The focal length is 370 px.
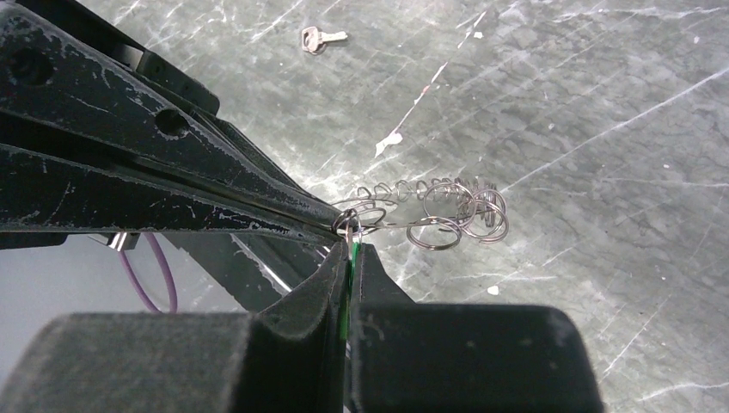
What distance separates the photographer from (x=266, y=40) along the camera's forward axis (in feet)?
1.356

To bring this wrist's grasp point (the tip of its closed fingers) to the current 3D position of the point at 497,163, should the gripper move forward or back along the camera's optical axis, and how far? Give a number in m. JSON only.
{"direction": "forward", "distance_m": 0.202}

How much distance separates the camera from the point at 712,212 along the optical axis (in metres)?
0.308

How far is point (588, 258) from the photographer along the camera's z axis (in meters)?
0.332

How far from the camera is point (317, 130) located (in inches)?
15.68

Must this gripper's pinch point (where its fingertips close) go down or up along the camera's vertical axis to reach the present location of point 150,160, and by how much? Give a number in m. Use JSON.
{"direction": "up", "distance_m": 0.032}

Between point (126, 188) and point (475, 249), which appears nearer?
point (126, 188)

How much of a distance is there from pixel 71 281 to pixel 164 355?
1.959 feet

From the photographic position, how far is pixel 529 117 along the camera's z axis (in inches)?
13.55

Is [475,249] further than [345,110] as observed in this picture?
No

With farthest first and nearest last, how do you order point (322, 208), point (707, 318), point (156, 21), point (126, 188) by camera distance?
point (156, 21) → point (707, 318) → point (322, 208) → point (126, 188)

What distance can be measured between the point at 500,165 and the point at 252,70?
28.8cm

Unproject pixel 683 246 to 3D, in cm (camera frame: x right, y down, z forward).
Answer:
(26.5, 3.5, 31.3)

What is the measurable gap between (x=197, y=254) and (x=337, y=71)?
26.1cm

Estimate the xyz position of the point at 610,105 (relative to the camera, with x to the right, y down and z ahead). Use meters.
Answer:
(0.212, -0.088, 0.327)

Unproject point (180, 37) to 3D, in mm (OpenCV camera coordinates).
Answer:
(-229, -200, 444)

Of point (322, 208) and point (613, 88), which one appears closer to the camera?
point (322, 208)

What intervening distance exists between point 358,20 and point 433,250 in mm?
249

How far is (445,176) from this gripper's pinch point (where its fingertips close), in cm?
23.3

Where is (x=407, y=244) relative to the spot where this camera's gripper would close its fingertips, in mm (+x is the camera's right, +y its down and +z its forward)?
(41, 21, 224)

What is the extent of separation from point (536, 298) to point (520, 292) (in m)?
0.014

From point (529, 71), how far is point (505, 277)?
0.193m

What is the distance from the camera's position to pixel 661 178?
1.040 ft

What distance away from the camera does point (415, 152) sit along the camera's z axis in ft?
1.217

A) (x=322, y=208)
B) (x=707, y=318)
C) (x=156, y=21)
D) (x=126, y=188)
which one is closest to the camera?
(x=126, y=188)

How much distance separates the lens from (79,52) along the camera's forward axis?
0.284 ft

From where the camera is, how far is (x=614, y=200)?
0.326m
